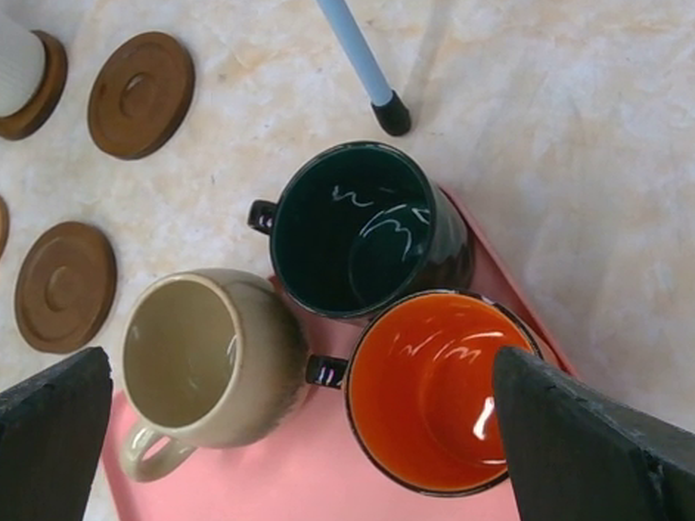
Input: Sweeping a sheet leftward across the whole view, which ends up covered first: the beige cup at [214, 350] or the orange cup at [415, 374]?
[1] the orange cup [2] the beige cup
Output: 1
Input: Seen from the camera, is the motion right or left when the hand shifts sideways from where the dark green cup at [362, 225] is to where the beige cup at [214, 350] is?
[1] left [2] right
Output: 1
